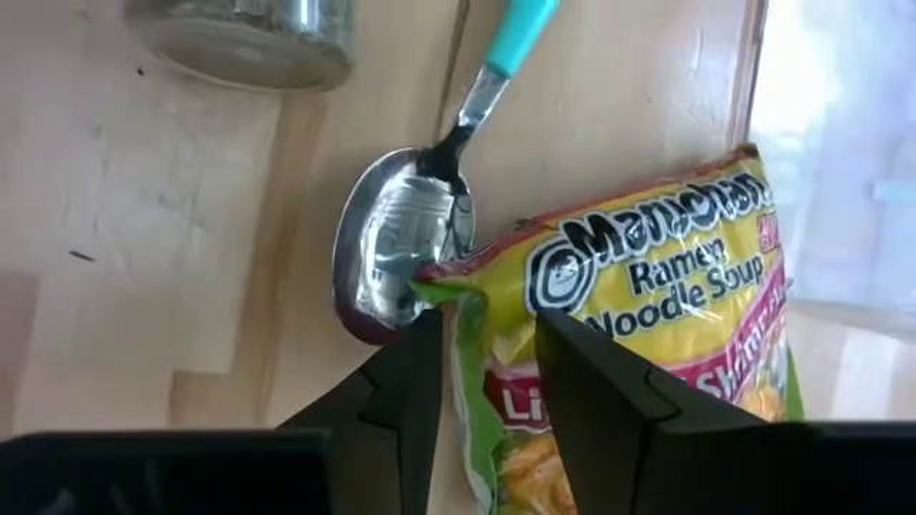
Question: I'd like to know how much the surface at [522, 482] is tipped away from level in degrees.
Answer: 36 degrees

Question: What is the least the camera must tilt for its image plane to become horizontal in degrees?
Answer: 22 degrees

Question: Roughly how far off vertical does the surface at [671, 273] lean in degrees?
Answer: 83 degrees

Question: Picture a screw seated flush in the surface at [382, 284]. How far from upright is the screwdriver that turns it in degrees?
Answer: 8 degrees

